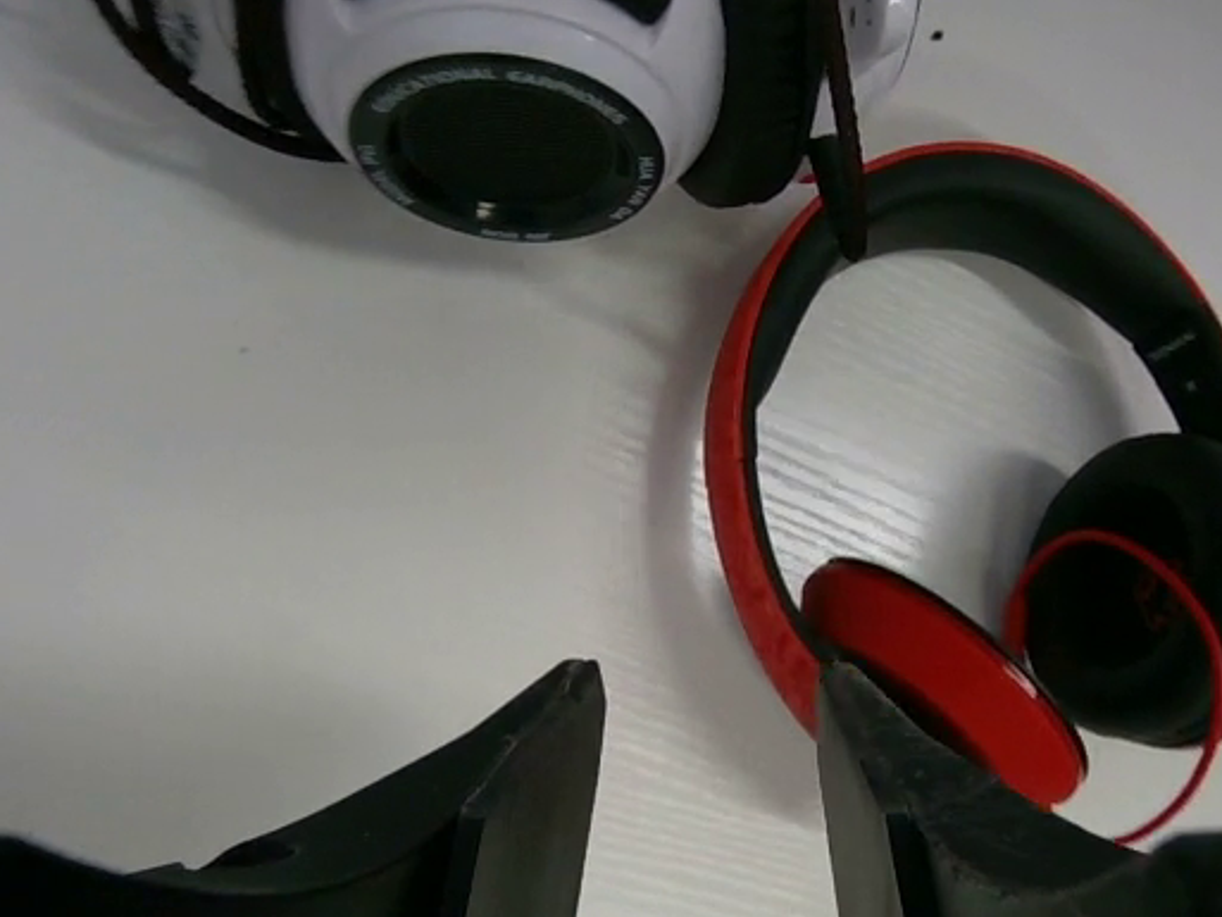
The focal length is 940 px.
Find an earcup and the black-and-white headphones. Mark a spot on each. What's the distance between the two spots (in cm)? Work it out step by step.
Earcup: pixel (963, 689), depth ≈ 21.1 cm
Black-and-white headphones: pixel (525, 117), depth ≈ 18.8 cm
Difference in the image plane ≈ 15.2 cm
Depth difference = 21.1 − 18.8 = 2.3 cm
Straight-line distance = √(difference in the image plane² + depth difference²) = √(15.2² + 2.3²) = 15.4 cm
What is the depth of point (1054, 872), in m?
0.069
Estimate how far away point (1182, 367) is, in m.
0.288
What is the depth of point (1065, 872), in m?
0.069
